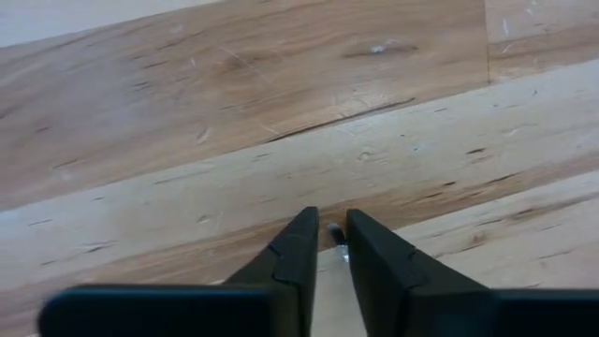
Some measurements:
Input: So is pixel 472,57 further from the camera than 20 centimeters, would you say?
1. No
2. Yes
Output: 1. No
Input: How far from the camera would you say pixel 196,133 is?
1. 11.8 centimeters
2. 8.0 centimeters
3. 17.4 centimeters
Output: 2. 8.0 centimeters
Input: Depth to pixel 577,78, please.
1. 15.2 centimeters
2. 26.6 centimeters
3. 8.7 centimeters
4. 5.0 centimeters
Output: 3. 8.7 centimeters
